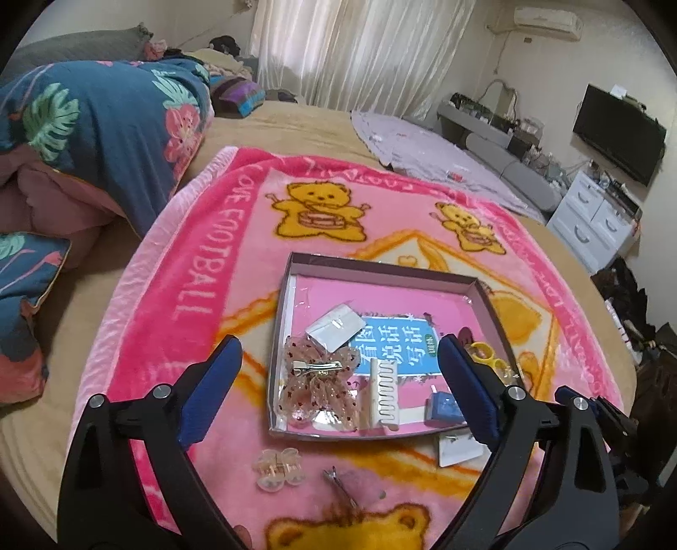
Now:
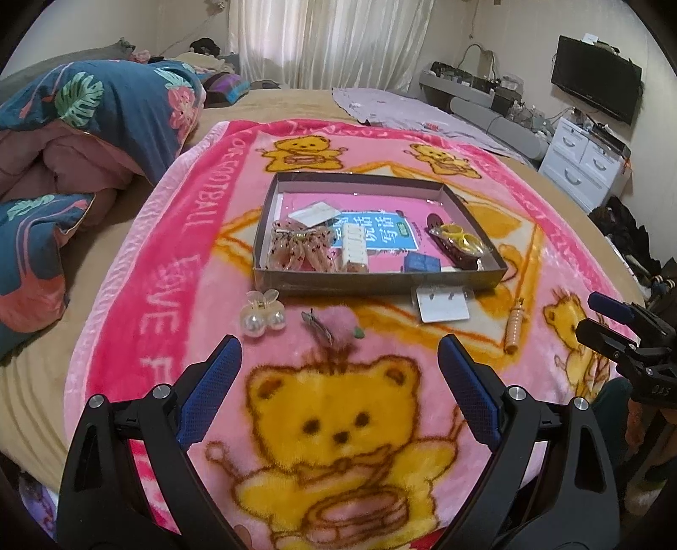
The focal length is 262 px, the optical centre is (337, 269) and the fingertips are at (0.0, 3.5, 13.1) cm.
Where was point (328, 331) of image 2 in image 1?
[353, 500]
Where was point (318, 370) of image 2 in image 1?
[338, 524]
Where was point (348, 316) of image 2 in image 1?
[371, 476]
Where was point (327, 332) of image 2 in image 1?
[352, 500]
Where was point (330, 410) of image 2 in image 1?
out of view
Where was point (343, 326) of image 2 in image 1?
[369, 496]
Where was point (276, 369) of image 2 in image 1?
[296, 522]
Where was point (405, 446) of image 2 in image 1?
out of view
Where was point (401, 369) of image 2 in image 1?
[413, 516]
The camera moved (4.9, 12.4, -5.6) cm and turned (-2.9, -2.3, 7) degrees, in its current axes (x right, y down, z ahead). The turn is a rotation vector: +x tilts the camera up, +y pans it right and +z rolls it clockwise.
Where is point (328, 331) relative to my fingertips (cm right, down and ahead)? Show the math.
Match in image 1: (353, 500)
Lens distortion: too large to triangulate
Depth ≈ 21.3 cm
Right of the camera ≈ -0.8 cm
Down from the camera ≈ 5.2 cm
From the fingertips = (right, down, depth) − fingertips = (-0.8, 5.2, 21.3) − (0.0, 3.5, 13.1) = (-0.8, 1.7, 8.2) cm
Would the fingertips close on that exact spot? no
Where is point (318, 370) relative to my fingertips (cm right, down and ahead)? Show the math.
Match in image 1: (338, 524)
Lens distortion: too large to triangulate
Depth ≈ 21.1 cm
Right of the camera ≈ -1.6 cm
Down from the camera ≈ 8.6 cm
From the fingertips = (right, down, depth) − fingertips = (-1.6, 8.6, 21.1) − (0.0, 3.5, 13.1) = (-1.6, 5.1, 8.0) cm
Would the fingertips close on that exact spot? no
